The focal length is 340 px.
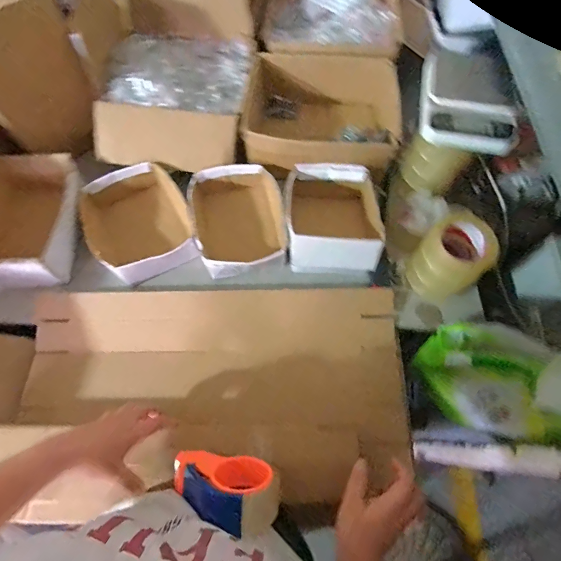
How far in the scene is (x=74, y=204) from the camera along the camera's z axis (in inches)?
26.47

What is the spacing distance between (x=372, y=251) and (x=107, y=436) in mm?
488

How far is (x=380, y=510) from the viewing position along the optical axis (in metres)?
0.403

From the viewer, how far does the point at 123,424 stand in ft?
1.582

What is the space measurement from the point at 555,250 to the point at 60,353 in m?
0.963

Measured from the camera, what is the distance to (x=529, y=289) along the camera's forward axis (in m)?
0.699

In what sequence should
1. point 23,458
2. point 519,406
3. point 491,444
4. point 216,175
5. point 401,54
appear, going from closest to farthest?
point 23,458, point 519,406, point 491,444, point 216,175, point 401,54

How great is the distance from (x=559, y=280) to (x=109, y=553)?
795 millimetres

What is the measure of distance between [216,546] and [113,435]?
0.239 m

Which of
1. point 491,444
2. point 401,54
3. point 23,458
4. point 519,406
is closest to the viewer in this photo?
point 23,458

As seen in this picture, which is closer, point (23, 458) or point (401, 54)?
point (23, 458)

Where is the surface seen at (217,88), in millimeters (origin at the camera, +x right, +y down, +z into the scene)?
(-145, -445, 777)

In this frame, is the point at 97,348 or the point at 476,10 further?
the point at 476,10

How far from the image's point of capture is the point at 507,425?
1.781 feet

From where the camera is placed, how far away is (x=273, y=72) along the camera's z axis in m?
0.798

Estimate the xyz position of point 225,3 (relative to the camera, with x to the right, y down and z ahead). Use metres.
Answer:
(-0.128, -0.645, 0.783)

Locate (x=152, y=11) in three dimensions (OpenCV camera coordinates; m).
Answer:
(-0.289, -0.609, 0.762)

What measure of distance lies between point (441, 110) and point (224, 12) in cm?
58.3

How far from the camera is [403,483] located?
0.418 meters

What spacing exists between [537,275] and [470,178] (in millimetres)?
247

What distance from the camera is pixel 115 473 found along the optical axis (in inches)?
17.72

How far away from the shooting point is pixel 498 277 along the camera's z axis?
77.4cm

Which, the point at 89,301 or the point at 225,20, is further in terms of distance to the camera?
the point at 225,20
